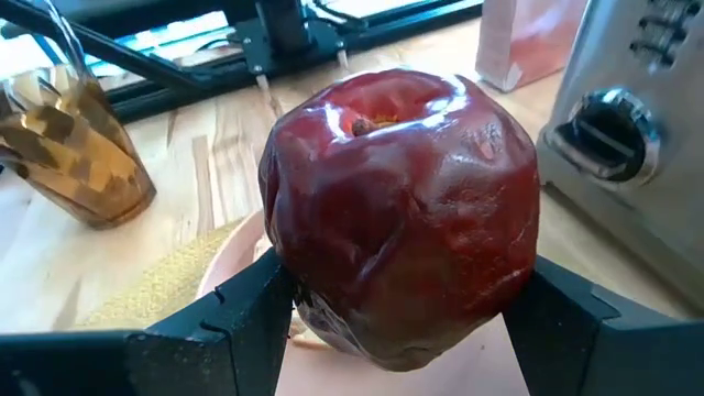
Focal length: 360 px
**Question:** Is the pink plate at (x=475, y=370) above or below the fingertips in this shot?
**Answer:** below

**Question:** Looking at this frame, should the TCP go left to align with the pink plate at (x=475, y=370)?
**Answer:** no

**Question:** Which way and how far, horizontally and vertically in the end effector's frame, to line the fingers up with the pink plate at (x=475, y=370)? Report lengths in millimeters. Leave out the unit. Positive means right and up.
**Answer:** [47, -84]

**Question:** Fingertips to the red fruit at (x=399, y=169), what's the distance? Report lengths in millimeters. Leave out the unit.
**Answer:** 52

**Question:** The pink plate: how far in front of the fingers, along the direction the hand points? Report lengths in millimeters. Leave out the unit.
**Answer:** 38

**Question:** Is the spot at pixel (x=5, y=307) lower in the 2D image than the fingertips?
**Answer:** yes

